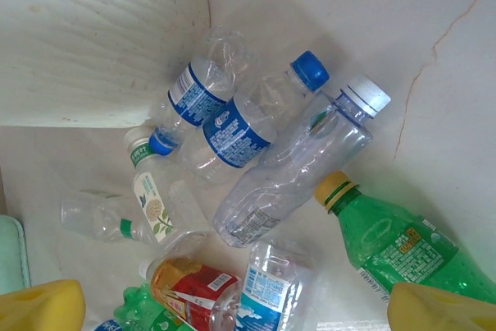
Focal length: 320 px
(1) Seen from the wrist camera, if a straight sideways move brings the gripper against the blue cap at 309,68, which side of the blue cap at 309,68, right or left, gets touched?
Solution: Left.
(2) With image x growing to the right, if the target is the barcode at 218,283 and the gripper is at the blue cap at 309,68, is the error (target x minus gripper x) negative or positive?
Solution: Negative.
